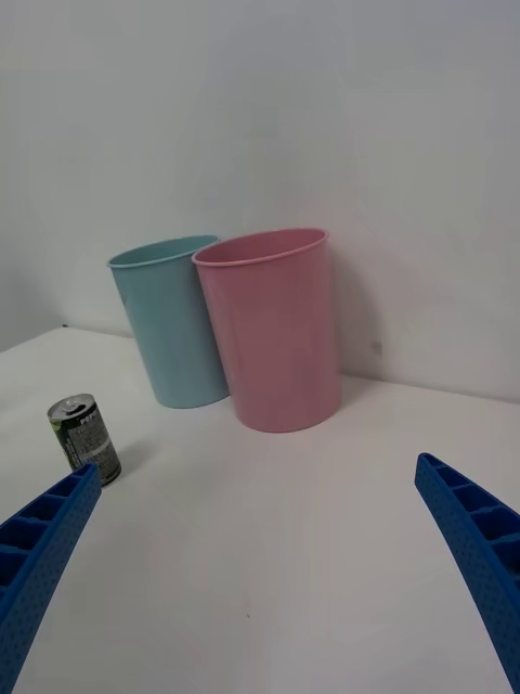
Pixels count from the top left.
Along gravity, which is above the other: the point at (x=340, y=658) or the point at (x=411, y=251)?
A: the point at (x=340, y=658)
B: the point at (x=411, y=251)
B
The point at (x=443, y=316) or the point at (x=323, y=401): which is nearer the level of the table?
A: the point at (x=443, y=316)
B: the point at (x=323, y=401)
B
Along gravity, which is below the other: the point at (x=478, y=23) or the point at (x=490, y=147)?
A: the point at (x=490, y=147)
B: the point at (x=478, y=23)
A
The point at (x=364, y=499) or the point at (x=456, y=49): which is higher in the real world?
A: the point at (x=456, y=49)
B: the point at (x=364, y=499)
A
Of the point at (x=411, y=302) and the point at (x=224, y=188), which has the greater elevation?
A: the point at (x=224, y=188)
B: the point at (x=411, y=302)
A
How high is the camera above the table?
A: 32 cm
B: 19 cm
A
